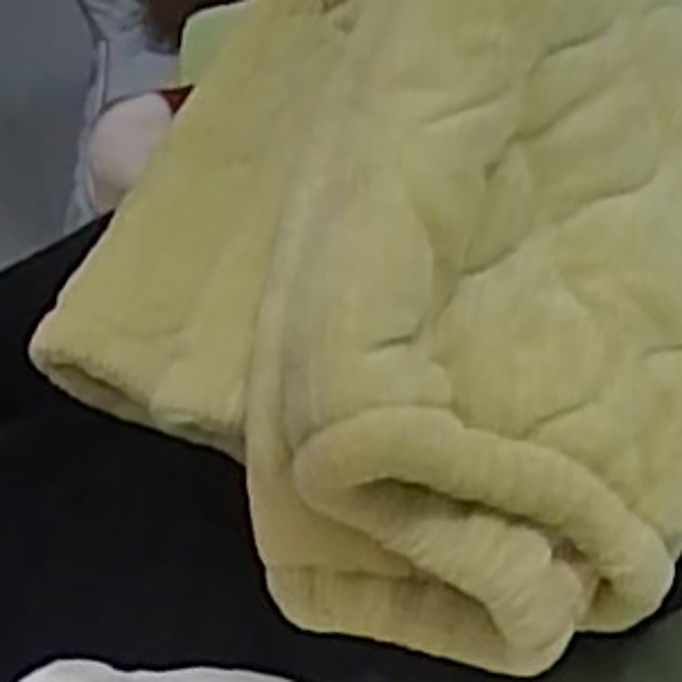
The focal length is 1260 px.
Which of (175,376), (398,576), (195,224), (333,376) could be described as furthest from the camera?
(195,224)

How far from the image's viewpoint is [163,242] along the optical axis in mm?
674

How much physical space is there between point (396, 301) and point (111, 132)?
57.9 cm

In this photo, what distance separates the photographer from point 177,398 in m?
0.600

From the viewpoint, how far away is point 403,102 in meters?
0.564

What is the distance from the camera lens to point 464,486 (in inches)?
20.40

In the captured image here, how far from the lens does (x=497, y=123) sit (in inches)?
22.33

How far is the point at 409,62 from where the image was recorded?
0.586m

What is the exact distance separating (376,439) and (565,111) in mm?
206

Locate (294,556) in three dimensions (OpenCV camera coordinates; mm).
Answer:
(-20, 93, 561)

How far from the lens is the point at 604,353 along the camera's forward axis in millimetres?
547

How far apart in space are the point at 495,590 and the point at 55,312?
0.886ft

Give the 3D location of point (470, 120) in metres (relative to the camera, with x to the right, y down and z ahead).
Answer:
(0.058, -0.099, 0.558)

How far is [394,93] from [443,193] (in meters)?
0.059

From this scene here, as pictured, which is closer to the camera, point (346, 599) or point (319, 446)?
point (319, 446)

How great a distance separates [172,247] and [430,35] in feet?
0.599

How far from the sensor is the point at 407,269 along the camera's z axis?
20.62 inches

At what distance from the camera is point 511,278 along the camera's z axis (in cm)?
56.8

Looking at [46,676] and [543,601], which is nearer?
[543,601]

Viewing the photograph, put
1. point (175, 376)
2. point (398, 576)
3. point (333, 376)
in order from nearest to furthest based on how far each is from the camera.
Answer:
point (333, 376) < point (398, 576) < point (175, 376)

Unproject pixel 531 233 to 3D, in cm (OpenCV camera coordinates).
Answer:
(8.9, -5.0, 58.1)

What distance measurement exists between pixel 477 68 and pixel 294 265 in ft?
0.409
